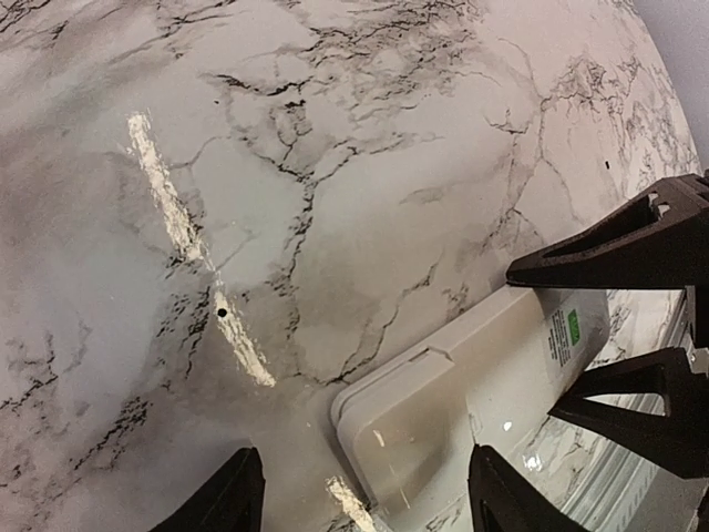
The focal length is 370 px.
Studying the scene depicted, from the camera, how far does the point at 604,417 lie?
116mm

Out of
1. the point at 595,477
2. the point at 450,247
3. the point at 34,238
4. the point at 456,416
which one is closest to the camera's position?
the point at 34,238

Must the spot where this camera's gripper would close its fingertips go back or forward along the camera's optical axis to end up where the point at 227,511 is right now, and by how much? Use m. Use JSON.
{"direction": "back", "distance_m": 0.025}

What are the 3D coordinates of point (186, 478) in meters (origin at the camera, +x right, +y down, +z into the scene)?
(-0.049, 0.058, 0.087)

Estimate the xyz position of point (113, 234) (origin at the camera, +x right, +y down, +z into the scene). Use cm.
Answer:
(-6.5, -1.0, 8.4)

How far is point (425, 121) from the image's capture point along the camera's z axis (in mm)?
132

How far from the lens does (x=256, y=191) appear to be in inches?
4.03

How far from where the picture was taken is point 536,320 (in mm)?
124

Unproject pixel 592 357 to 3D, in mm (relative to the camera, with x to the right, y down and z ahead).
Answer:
(104, 38, 144)

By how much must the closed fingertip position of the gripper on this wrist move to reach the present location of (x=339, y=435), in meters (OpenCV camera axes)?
(-0.007, -0.008, 0.004)

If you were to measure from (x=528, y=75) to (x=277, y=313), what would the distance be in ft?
0.575

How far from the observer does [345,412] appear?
9.9 centimetres

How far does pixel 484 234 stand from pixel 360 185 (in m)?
0.055

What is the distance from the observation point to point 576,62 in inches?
7.83

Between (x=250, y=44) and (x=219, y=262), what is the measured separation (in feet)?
0.235

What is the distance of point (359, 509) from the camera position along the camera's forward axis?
110 mm

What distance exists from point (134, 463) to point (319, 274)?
0.078 metres

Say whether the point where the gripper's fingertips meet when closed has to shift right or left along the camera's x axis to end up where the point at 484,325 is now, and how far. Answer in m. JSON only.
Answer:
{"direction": "right", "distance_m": 0.037}

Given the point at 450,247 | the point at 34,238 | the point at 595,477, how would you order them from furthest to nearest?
the point at 595,477
the point at 450,247
the point at 34,238

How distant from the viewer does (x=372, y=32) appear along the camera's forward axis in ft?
0.408

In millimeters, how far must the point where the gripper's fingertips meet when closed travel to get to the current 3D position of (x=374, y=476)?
5

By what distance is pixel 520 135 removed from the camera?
158 millimetres

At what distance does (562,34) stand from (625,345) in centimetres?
21.3

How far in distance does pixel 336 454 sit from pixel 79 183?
0.360 ft

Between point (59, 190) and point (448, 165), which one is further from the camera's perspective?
point (448, 165)

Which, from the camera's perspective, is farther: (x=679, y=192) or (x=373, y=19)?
(x=373, y=19)

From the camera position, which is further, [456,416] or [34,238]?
[456,416]
